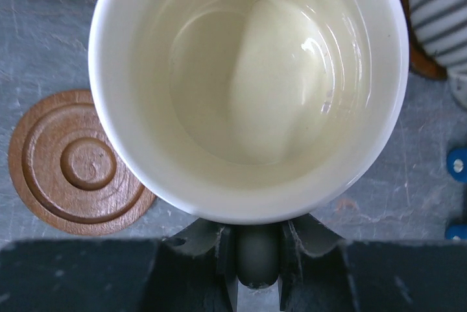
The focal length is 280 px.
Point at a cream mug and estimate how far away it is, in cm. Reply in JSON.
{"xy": [248, 88], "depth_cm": 12.5}
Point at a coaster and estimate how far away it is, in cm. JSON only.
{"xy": [80, 190], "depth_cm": 21.1}
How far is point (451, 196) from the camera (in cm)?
23.7
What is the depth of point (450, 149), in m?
0.232
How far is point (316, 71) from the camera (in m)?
0.118
